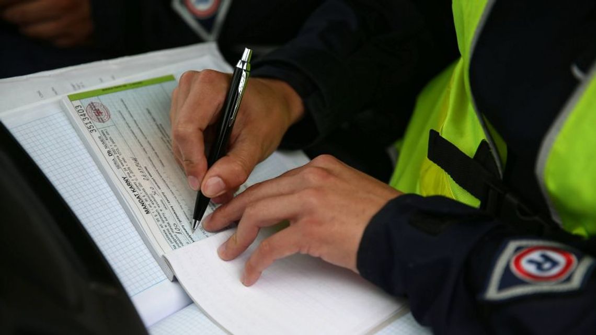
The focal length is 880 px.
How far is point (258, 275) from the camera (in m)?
0.56
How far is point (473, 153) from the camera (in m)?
0.61
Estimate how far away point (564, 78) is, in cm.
52.8
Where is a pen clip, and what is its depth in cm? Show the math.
Pixel: (239, 97)
Edges: (230, 126), (245, 71)
Size in the image = √((245 − 230)² + (126 − 71)²) = 57 px
Actual size ≈ 4.0 cm
Distance from the camera = focal length × actual size ÷ size in the image = 880 × 4.0 ÷ 57 = 61.8 cm
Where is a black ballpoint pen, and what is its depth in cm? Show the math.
Pixel: (225, 125)
Edges: (192, 230), (248, 48)
Size in the image = √((248 − 192)² + (230 − 48)²) = 190 px
Actual size ≈ 13.3 cm
Distance from the camera = focal length × actual size ÷ size in the image = 880 × 13.3 ÷ 190 = 61.6 cm
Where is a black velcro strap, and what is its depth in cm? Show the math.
Pixel: (486, 184)
Edges: (429, 136), (546, 233)
Size in the image = √((546 − 429)² + (233 − 136)²) = 152 px
Actual size ≈ 10.3 cm
Distance from the camera = focal length × actual size ÷ size in the image = 880 × 10.3 ÷ 152 = 59.6 cm
